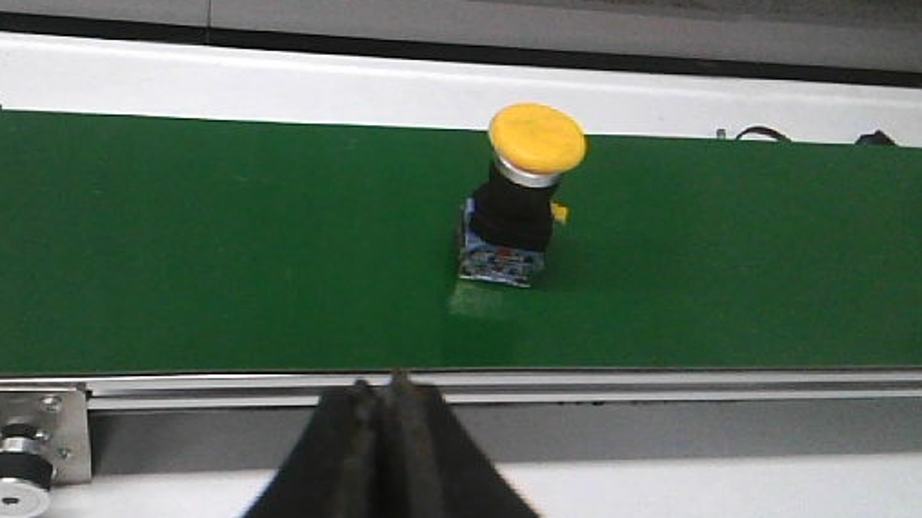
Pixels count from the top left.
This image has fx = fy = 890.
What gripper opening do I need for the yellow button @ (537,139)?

36 millimeters

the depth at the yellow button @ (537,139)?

341 millimeters

